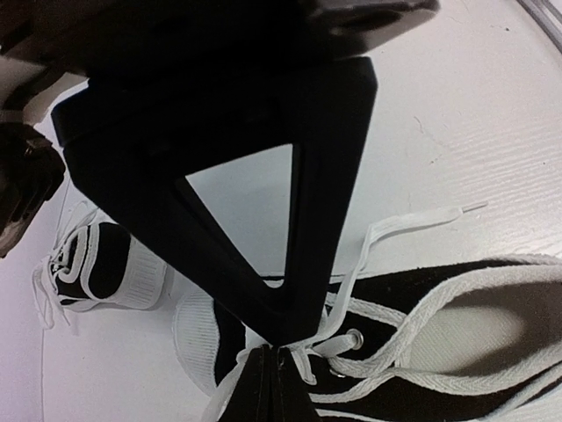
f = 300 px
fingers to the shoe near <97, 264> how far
~0.175 metres
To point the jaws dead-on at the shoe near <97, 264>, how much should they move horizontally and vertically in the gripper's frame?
left 0.138 metres, then down 0.041 metres
